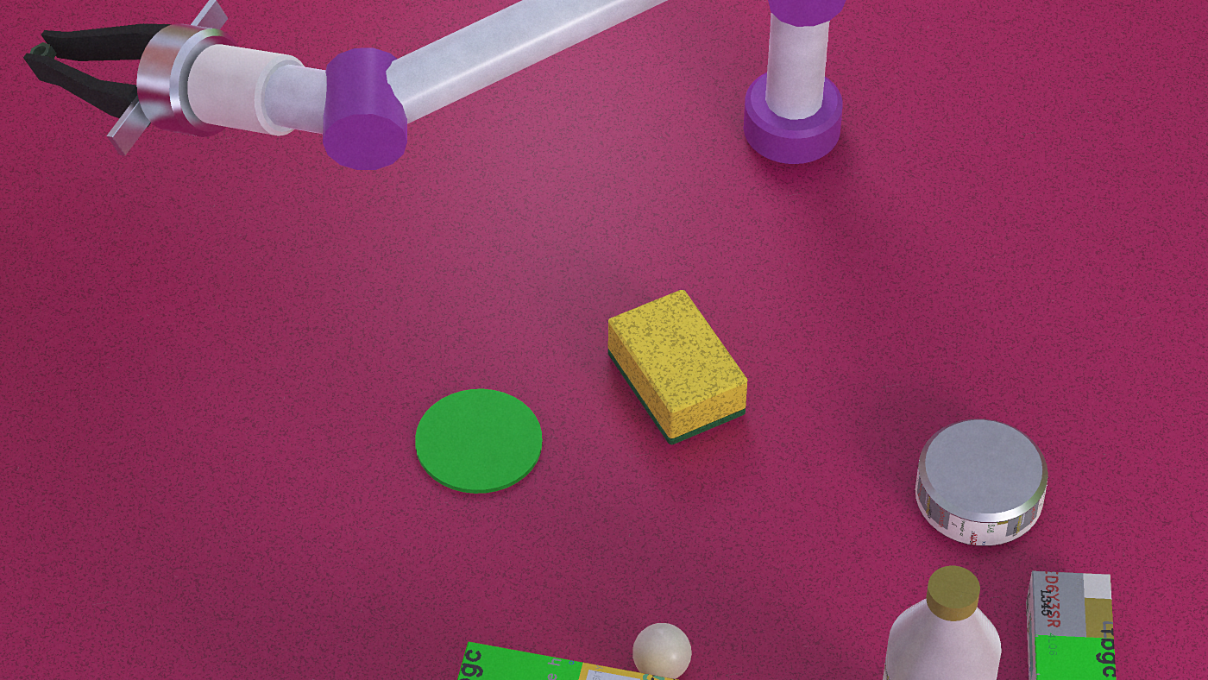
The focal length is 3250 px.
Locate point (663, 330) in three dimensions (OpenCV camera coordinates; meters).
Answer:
(0.041, -0.007, 2.201)

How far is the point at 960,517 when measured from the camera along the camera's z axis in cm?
211.3

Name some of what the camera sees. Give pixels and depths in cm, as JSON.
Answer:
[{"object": "sponge", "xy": [676, 367], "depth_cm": 218.1}, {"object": "coaster", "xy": [478, 441], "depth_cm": 218.3}]

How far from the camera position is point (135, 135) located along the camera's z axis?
218.4 cm

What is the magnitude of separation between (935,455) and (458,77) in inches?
15.73

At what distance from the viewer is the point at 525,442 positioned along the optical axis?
2183 millimetres

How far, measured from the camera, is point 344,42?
2422mm

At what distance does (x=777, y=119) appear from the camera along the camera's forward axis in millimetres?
2329

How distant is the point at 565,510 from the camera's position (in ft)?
7.063

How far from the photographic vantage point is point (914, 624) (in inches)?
74.78

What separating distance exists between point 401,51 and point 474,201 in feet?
0.523

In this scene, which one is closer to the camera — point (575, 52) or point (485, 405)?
point (485, 405)

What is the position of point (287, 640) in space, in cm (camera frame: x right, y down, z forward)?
(-20.3, 19.3, 208.6)

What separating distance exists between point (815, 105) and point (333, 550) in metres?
0.489

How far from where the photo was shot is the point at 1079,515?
84.77 inches

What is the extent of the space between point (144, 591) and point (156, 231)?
1.015ft

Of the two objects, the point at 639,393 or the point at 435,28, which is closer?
the point at 639,393

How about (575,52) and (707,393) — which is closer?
(707,393)
